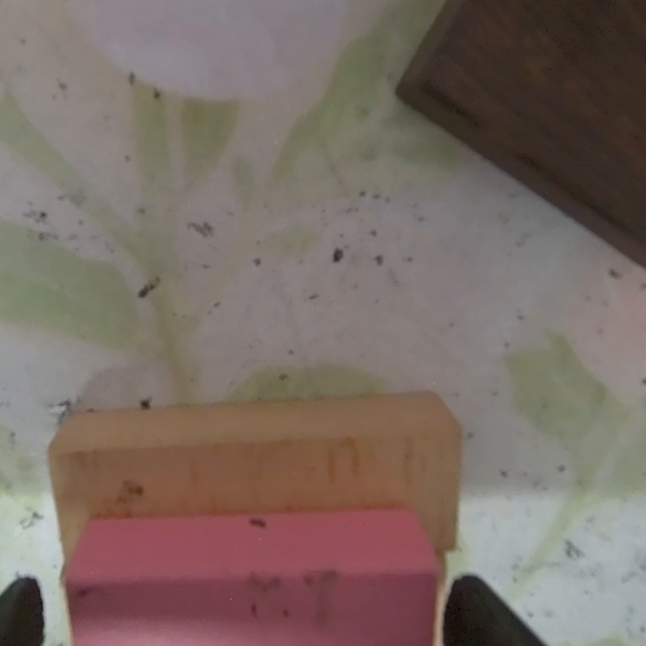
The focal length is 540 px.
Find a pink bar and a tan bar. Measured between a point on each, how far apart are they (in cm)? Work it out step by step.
Pink bar: pixel (252, 615), depth ≈ 8.7 cm
Tan bar: pixel (252, 458), depth ≈ 9.7 cm
Difference in the image plane ≈ 2.1 cm
Depth difference = 9.7 − 8.7 = 1.0 cm
Straight-line distance = √(difference in the image plane² + depth difference²) = √(2.1² + 1.0²) = 2.3 cm
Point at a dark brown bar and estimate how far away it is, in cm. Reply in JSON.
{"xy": [612, 85], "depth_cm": 8.0}
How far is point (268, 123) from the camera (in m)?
0.096
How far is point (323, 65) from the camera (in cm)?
9.3
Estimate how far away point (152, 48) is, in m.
0.093
